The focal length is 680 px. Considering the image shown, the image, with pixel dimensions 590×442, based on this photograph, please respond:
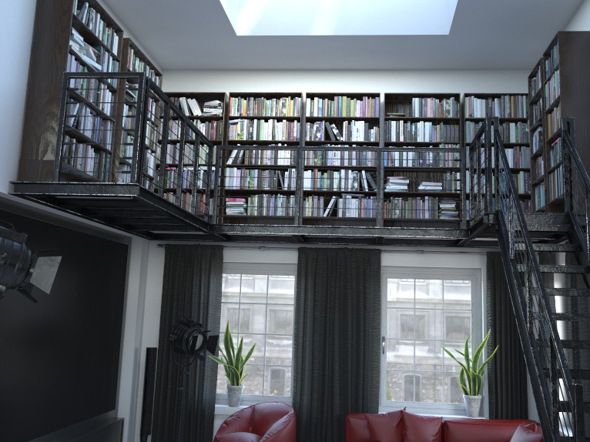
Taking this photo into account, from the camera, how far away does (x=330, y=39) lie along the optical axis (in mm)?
7187

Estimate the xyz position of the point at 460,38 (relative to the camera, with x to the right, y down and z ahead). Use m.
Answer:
(1.73, -1.91, 7.02)

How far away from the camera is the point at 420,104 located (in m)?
7.66

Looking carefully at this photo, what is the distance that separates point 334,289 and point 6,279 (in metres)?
4.53

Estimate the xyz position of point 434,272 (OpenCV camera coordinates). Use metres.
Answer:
(1.59, 0.58, 7.78)

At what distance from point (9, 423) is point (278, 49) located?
4.54m

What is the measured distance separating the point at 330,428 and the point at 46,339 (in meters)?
3.20

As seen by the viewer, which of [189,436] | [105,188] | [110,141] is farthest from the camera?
[189,436]

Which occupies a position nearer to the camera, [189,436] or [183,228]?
[183,228]

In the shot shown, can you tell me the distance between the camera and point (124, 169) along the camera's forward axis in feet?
21.3

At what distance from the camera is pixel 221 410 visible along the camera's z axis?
7.67 metres

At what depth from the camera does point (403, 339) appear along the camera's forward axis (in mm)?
7736

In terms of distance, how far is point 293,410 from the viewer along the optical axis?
7147mm

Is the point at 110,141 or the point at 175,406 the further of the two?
the point at 175,406

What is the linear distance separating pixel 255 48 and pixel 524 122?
3141 millimetres

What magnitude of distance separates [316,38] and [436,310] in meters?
3.30

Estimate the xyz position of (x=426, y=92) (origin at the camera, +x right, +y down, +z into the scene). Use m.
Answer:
(1.55, -1.52, 7.94)

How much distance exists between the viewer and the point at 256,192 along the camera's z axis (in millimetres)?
7895

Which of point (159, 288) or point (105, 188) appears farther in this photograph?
point (159, 288)

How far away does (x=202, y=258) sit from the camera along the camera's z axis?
788 centimetres

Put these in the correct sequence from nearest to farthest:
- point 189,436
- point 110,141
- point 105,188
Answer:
point 105,188 < point 110,141 < point 189,436

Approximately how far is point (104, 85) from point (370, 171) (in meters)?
3.24

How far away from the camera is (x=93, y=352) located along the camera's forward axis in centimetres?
686
